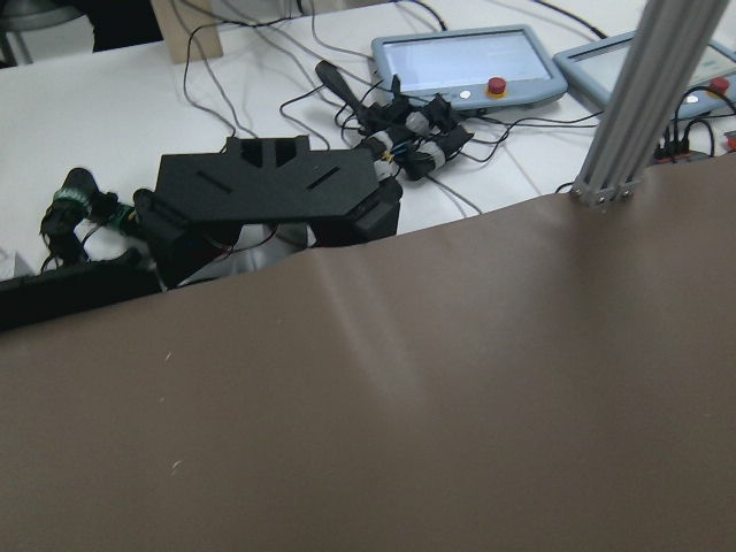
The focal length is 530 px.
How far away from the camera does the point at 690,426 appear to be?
17.90 inches

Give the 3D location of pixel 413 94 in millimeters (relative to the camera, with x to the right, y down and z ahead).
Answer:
(72, -296, 858)

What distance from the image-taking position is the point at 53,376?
1.582ft

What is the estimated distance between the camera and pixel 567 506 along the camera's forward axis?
41.7cm

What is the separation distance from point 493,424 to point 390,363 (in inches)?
4.10

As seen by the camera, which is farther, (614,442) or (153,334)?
(153,334)

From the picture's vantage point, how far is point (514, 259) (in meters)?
0.561

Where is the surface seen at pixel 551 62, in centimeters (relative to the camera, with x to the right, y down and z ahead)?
(31.0, -36.7, 90.6)

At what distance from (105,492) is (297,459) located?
152 mm

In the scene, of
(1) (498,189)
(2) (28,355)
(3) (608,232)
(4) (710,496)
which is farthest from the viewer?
(1) (498,189)

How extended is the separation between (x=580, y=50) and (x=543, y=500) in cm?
80.3

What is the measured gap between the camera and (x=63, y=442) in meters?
0.447

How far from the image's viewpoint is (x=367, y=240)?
58.0cm

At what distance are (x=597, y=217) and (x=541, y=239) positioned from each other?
0.075 m

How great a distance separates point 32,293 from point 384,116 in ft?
1.675

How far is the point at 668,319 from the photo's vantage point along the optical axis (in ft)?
1.698

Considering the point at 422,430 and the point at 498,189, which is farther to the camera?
the point at 498,189

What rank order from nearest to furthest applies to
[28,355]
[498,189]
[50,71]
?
1. [28,355]
2. [498,189]
3. [50,71]

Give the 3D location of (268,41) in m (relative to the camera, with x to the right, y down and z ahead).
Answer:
(-0.191, -0.452, 1.018)

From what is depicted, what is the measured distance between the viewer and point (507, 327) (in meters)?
0.512

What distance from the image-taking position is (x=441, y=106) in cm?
77.8

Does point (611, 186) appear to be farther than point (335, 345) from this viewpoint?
Yes

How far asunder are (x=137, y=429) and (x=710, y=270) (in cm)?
57.4
